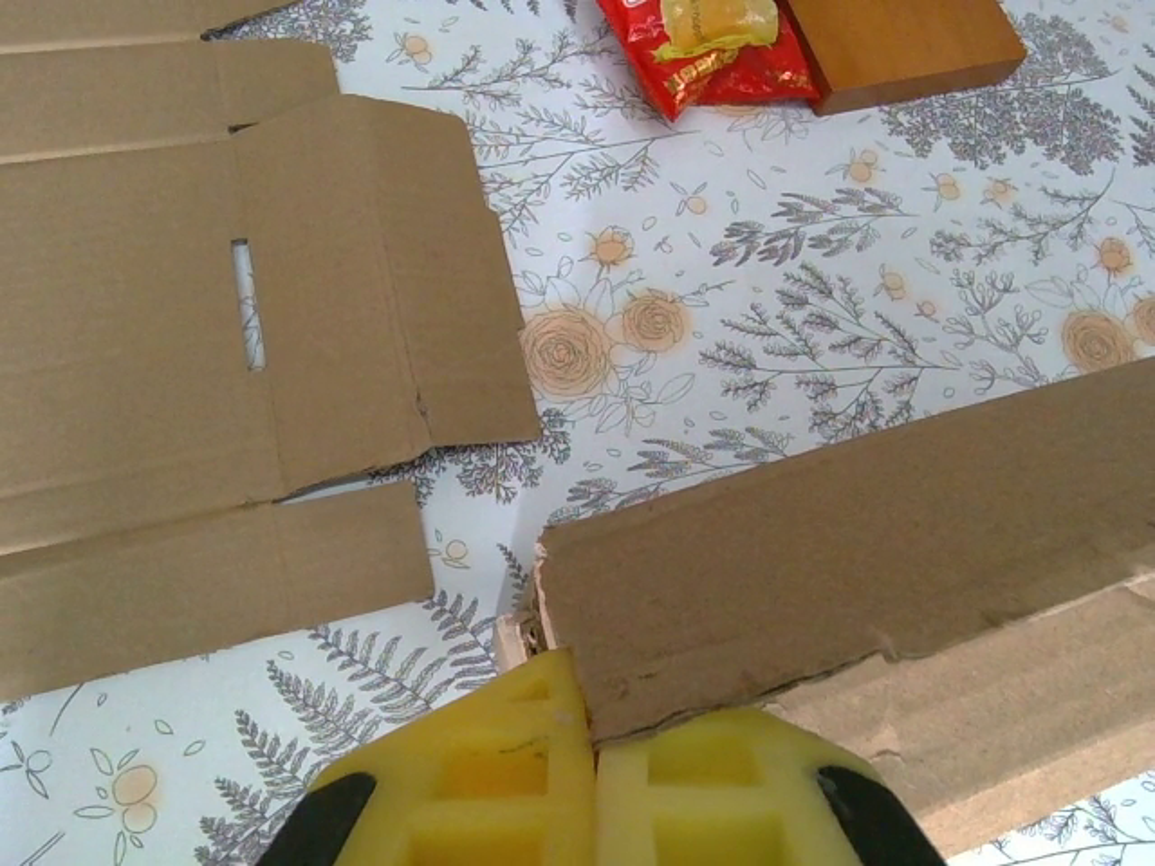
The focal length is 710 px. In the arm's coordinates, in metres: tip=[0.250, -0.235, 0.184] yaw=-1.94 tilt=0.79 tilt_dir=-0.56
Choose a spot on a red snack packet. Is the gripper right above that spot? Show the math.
Red snack packet: at (675, 82)
Spot straight below the gripper: (505, 678)
Gap right in the image ≈ 0.068 m
Gap up in the image ≈ 0.254 m
Image right, in the arm's axes = (cos(yaw), sin(yaw)) = (cos(-1.94), sin(-1.94)) = (-0.361, -0.933)
Image up, in the arm's axes = (-sin(yaw), cos(yaw)) = (0.933, -0.361)
Move = gap right × image right + gap up × image up = 0.068 × (-0.361, -0.933) + 0.254 × (0.933, -0.361) = (0.212, -0.155) m
Goal = tip + move = (0.250, -0.235) + (0.212, -0.155) = (0.462, -0.390) m
Distance to move = √(0.212² + (-0.155)²) = 0.263 m
Lined up (within 0.02 m)? 0.263 ≥ 0.02, so no
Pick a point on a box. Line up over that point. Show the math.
Box: at (166, 154)
Spot straight below the gripper: (505, 678)
Gap right in the image ≈ -0.143 m
Gap up in the image ≈ 0.202 m
Image right, in the arm's axes = (cos(yaw), sin(yaw)) = (cos(-1.94), sin(-1.94)) = (-0.361, -0.933)
Image up, in the arm's axes = (-sin(yaw), cos(yaw)) = (0.933, -0.361)
Move = gap right × image right + gap up × image up = -0.143 × (-0.361, -0.933) + 0.202 × (0.933, -0.361) = (0.240, 0.060) m
Goal = tip + move = (0.250, -0.235) + (0.240, 0.060) = (0.490, -0.175) m
Distance to move = √(0.240² + 0.060²) = 0.247 m
Lined up already (within 0.02 m)? 0.247 ≥ 0.02, so no
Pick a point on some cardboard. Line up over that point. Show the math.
Cardboard: at (879, 53)
Spot straight below the gripper: (505, 678)
Gap right in the image ≈ 0.175 m
Gap up in the image ≈ 0.290 m
Image right, in the arm's axes = (cos(yaw), sin(yaw)) = (cos(-1.94), sin(-1.94)) = (-0.361, -0.933)
Image up, in the arm's axes = (-sin(yaw), cos(yaw)) = (0.933, -0.361)
Move = gap right × image right + gap up × image up = 0.175 × (-0.361, -0.933) + 0.290 × (0.933, -0.361) = (0.207, -0.268) m
Goal = tip + move = (0.250, -0.235) + (0.207, -0.268) = (0.457, -0.503) m
Distance to move = √(0.207² + (-0.268)²) = 0.339 m
Lined up already (within 0.02 m)? 0.339 ≥ 0.02, so no
